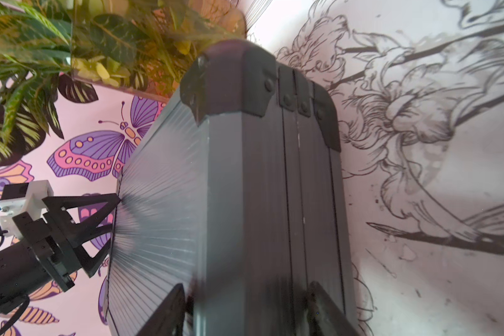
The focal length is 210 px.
Query: displacement to the large black case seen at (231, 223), fingertip origin, gripper axes
Answer in centimetres. No need to be exact. Number only. Count left and down and forward as positive.
Result: [1, -4, 0]
